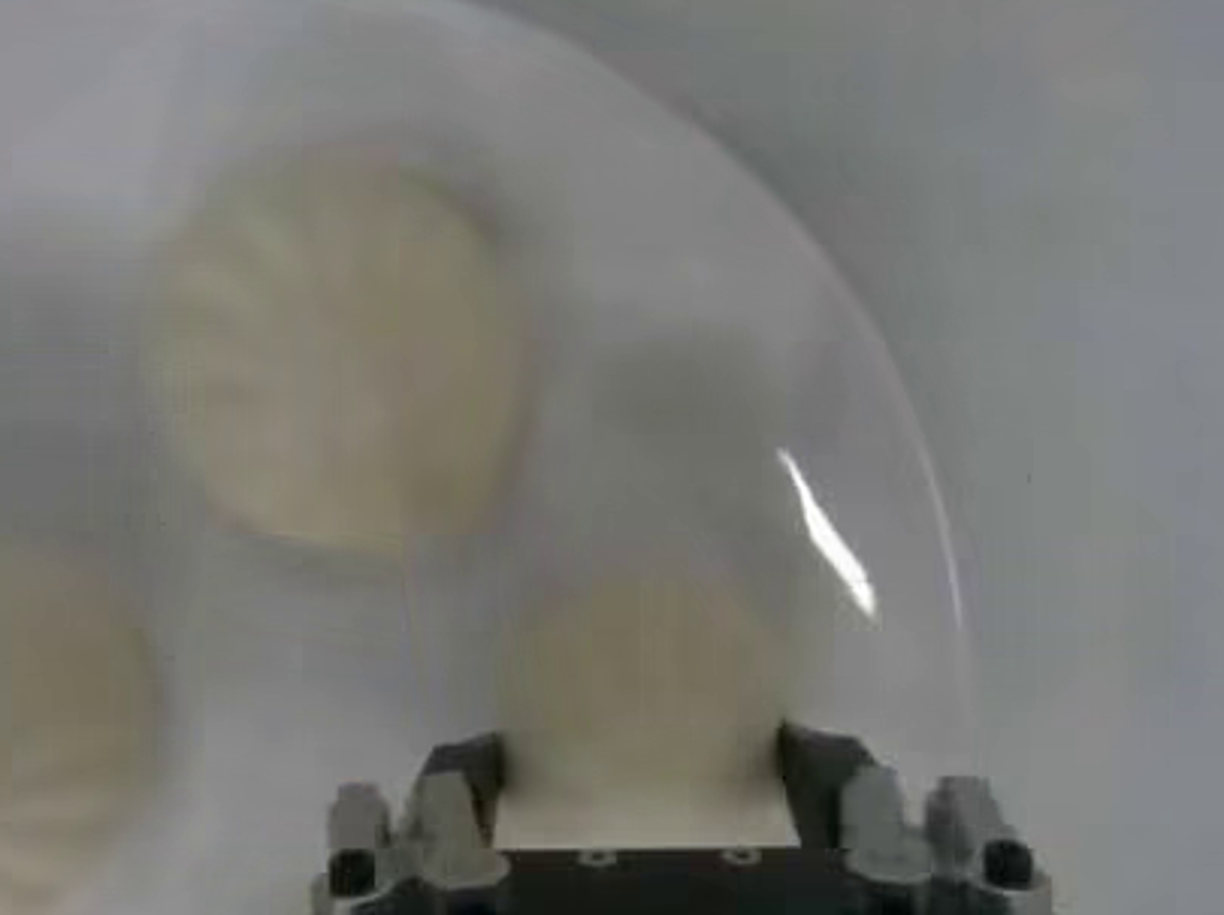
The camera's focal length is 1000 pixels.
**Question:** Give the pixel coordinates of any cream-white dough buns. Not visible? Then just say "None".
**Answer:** (x=340, y=342)

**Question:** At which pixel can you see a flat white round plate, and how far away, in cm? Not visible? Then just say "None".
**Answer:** (x=850, y=469), 25 cm

